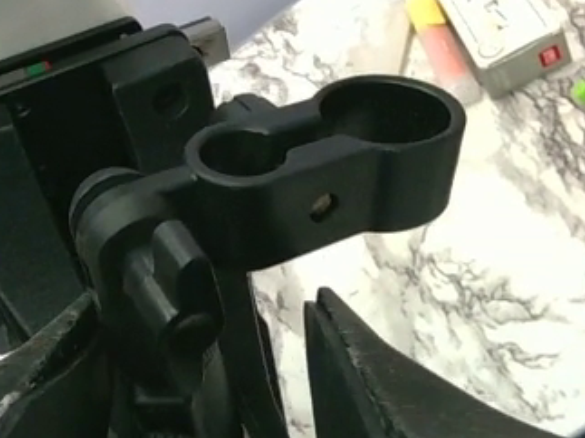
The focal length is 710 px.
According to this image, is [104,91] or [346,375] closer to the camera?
[346,375]

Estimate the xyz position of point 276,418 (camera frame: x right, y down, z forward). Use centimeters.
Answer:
(-0.4, 4.7, 16.6)

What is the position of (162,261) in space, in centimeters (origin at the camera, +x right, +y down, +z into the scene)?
(-1.9, 0.6, 10.2)

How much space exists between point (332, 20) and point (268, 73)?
71mm

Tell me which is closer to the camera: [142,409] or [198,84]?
[142,409]

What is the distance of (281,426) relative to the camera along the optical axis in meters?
0.167

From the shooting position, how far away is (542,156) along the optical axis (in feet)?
1.464

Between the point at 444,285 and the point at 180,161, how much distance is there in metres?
0.299

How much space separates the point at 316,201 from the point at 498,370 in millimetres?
292

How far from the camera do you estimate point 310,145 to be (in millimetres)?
125

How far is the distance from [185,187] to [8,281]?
59 mm

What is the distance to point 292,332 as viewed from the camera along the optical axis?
0.464 metres

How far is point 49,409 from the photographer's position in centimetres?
8.7

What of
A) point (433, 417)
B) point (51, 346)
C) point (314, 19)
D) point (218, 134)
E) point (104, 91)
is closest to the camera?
point (433, 417)

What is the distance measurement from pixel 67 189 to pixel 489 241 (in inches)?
12.67

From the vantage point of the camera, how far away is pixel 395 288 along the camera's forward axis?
44.5 centimetres

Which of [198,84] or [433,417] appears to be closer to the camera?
[433,417]

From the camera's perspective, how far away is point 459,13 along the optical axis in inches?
19.60

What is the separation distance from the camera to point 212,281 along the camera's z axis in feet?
0.336

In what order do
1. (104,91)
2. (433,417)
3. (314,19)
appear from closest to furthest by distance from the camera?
(433,417), (104,91), (314,19)

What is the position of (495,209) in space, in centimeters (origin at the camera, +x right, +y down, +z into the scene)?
(12.2, -0.6, 44.2)

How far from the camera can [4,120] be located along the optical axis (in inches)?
5.54

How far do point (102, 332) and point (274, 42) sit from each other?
1.839 ft
